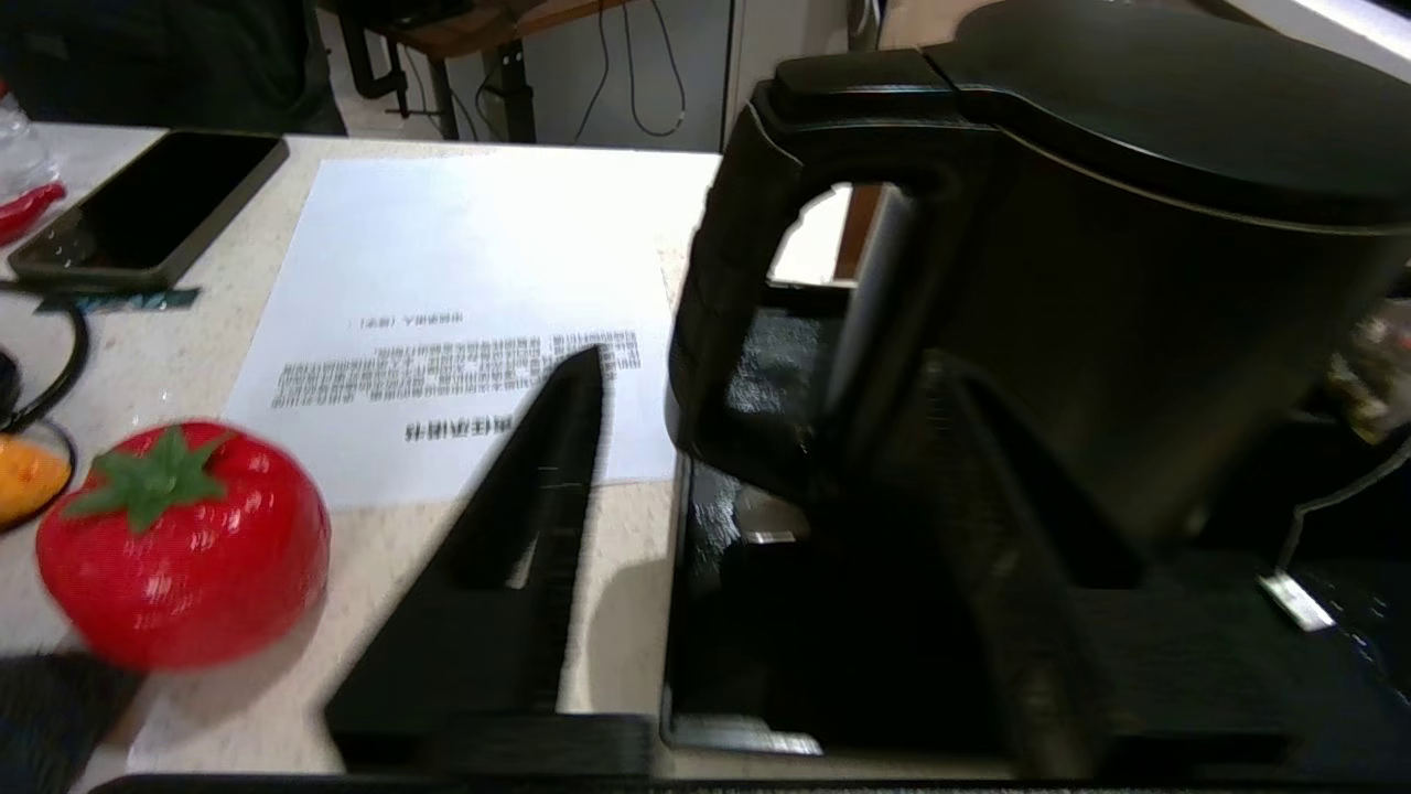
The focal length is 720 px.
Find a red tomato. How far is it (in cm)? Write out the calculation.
Pixel: (182, 540)
Opposite edges: (115, 444), (260, 650)
Apparent size = √((260 - 115)² + (650 - 444)²) = 252 px
Physical size ≈ 7.8 cm
Distance from the camera = focal length × physical size / apparent size = 720 × 7.8 / 252 = 22.3 cm
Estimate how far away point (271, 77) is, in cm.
74.9
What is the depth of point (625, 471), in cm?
31.3
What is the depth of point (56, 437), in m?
0.295
